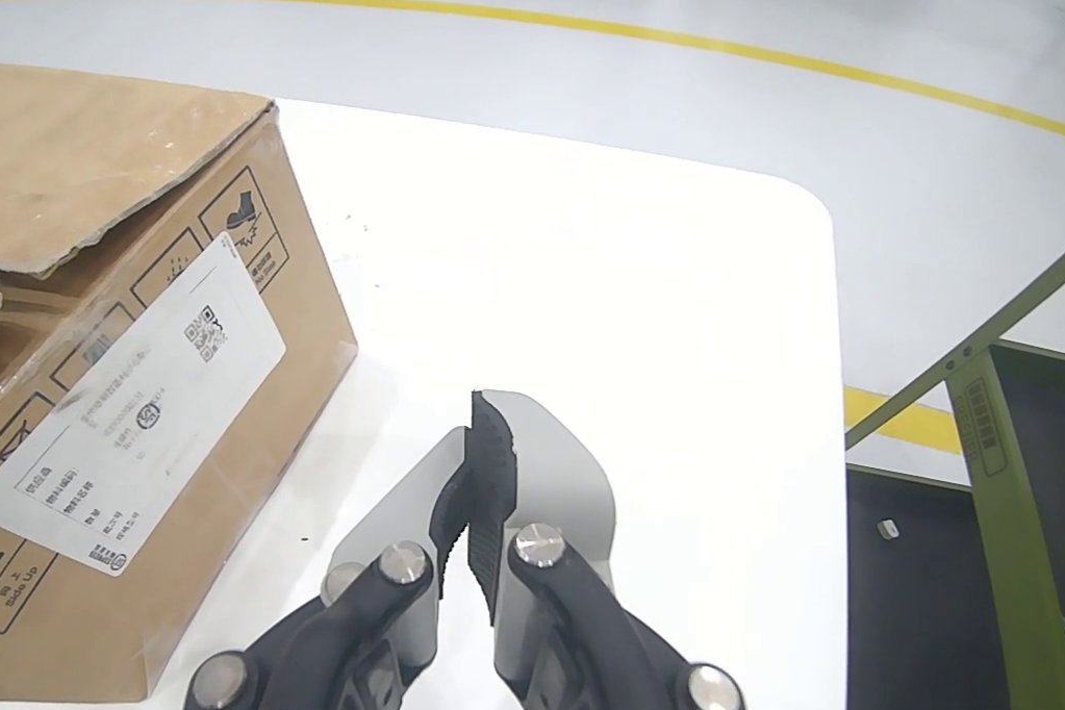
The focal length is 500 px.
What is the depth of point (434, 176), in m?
0.419
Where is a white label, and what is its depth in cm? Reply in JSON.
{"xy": [132, 402], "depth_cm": 18.2}
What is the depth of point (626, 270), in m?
0.362
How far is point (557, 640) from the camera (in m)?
0.077
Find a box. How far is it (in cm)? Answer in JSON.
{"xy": [41, 339], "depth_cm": 14.7}
